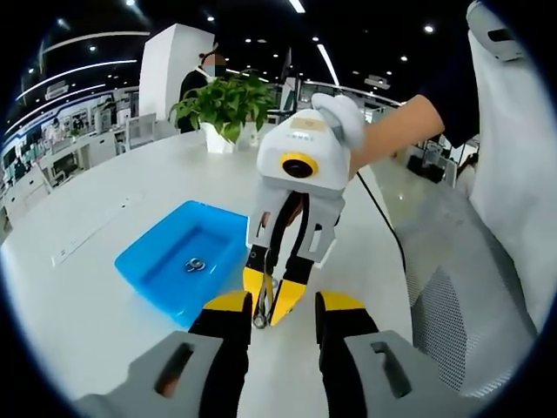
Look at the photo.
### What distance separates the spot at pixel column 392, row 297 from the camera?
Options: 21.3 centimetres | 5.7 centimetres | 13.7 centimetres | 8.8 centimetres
21.3 centimetres

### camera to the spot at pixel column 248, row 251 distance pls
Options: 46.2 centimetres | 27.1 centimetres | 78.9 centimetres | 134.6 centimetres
27.1 centimetres

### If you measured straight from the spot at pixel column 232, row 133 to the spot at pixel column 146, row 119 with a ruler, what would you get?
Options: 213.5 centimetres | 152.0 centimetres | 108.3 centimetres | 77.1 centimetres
213.5 centimetres

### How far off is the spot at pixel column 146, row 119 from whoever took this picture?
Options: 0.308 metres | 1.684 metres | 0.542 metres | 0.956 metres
1.684 metres

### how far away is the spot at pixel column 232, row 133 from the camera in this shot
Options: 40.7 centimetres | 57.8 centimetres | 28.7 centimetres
57.8 centimetres

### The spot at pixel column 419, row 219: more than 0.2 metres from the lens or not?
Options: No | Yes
Yes

